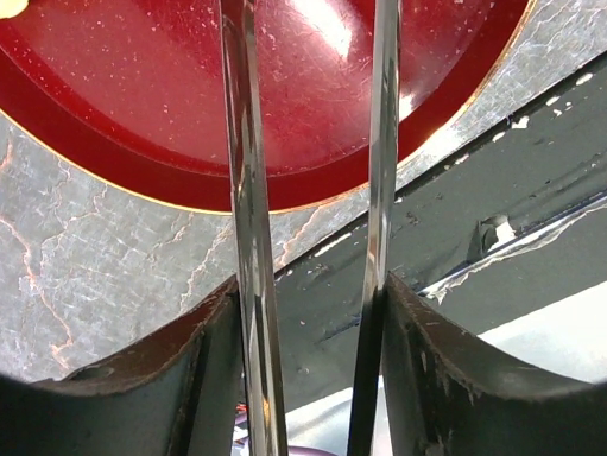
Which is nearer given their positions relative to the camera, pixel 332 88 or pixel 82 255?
pixel 332 88

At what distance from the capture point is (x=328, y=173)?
0.25 metres

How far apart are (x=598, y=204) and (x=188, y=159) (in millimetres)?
226

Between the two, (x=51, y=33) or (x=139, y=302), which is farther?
(x=139, y=302)

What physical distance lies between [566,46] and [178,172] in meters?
0.21

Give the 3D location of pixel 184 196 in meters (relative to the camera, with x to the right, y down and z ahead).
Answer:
(-0.069, -0.018, 0.272)

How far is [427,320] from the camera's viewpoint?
0.10 m

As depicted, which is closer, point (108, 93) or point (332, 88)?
point (332, 88)

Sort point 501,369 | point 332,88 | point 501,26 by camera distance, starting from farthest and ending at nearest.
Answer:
point 332,88 → point 501,26 → point 501,369

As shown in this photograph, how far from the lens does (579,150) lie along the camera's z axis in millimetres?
221

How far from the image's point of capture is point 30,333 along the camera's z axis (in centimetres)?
45.2

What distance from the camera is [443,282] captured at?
0.29 m

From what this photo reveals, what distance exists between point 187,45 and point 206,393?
0.20 metres

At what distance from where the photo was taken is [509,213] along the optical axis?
0.25m

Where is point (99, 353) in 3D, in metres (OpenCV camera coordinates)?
(-0.193, 0.118, 0.444)

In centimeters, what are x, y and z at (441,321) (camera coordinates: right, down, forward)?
(3.0, 2.0, 10.1)

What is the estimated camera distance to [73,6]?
235mm

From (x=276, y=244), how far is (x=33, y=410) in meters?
0.27

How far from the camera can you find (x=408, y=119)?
8.68 inches

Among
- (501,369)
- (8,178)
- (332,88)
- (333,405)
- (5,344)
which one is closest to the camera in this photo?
(501,369)

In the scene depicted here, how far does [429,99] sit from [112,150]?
18.4cm

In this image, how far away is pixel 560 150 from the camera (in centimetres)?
22.3

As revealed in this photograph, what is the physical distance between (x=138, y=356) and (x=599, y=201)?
236 mm
